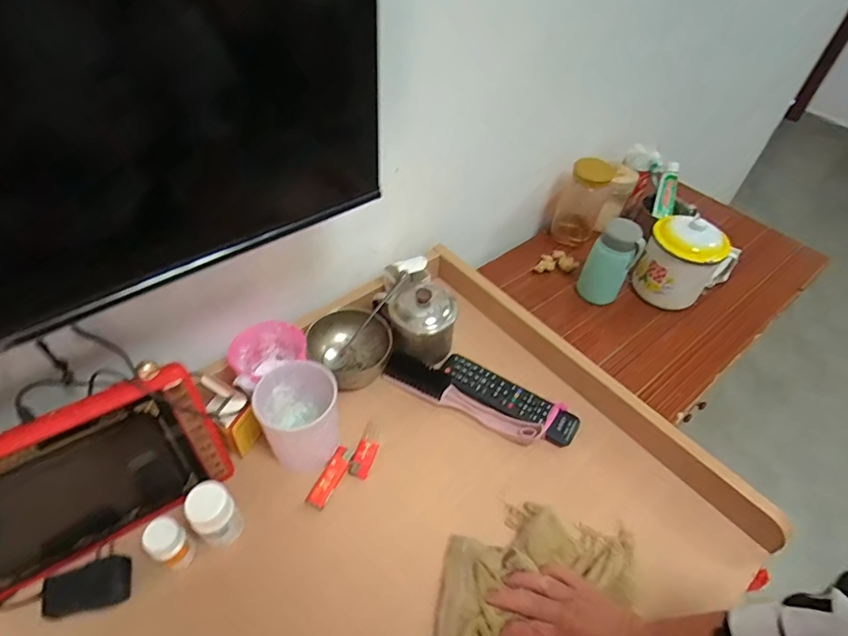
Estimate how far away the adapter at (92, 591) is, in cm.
49.5
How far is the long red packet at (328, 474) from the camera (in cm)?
59.4
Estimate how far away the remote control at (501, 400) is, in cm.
66.8
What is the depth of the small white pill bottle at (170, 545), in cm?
49.8
